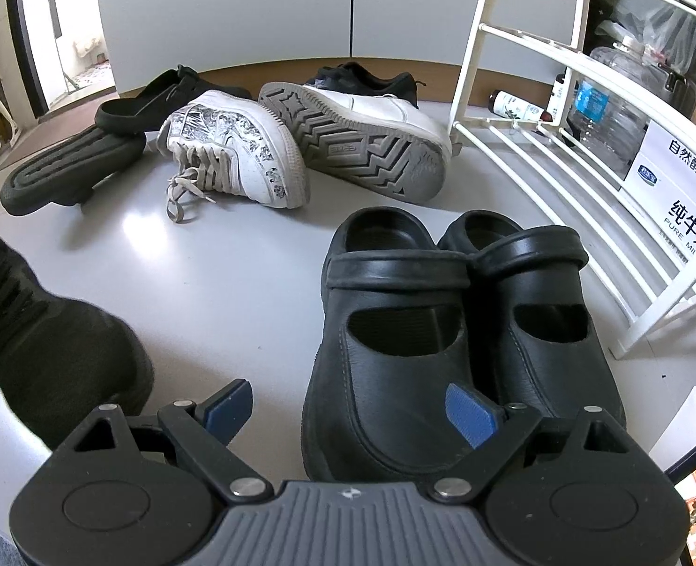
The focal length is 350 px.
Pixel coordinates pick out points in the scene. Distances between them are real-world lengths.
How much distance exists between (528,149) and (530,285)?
46.0cm

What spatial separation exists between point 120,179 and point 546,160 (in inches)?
28.64

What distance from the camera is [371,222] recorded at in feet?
1.003

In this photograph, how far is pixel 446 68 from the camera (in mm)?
592

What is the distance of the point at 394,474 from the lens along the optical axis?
0.514ft

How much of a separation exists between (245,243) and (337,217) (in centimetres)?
10.6

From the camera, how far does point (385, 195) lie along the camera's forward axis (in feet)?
1.379

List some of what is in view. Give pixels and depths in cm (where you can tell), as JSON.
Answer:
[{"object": "milk carton box", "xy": [684, 196]}, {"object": "white rack", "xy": [470, 56], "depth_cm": 40.8}, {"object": "water bottle", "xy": [609, 112]}, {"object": "white patterned sneaker", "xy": [235, 145], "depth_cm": 35.8}]

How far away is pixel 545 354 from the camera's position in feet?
0.633

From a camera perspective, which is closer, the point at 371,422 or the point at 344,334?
the point at 371,422

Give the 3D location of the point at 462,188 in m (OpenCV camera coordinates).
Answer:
(0.154, -0.129, 0.441)

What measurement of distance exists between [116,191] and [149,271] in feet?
0.741

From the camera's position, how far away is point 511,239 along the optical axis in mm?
210

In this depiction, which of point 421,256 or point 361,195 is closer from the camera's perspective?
point 421,256

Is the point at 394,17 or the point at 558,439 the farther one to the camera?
the point at 394,17

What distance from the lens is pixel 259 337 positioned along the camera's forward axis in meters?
0.291

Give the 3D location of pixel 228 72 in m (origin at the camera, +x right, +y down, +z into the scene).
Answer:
(-0.232, -0.416, 0.564)

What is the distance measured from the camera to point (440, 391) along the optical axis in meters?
0.178
